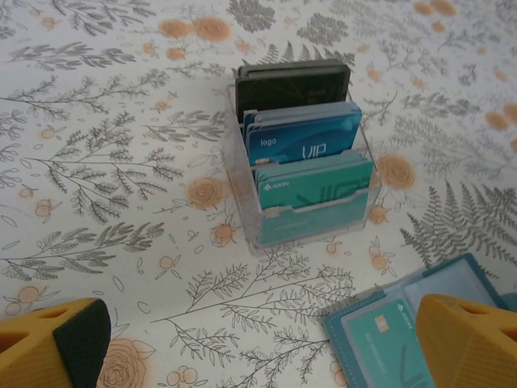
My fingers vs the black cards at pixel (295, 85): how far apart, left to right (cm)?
right: 3 centimetres
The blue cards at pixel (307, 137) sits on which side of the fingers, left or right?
right
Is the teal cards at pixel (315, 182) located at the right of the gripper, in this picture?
yes
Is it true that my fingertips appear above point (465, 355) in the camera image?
yes
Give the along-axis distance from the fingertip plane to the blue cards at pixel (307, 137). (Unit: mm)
165 millimetres
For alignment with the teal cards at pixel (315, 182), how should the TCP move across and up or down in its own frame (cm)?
right: 4 centimetres and down: 2 centimetres
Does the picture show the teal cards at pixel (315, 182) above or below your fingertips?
above
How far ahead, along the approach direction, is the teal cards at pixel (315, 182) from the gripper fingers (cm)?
15 centimetres
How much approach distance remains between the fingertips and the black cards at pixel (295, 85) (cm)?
18 centimetres
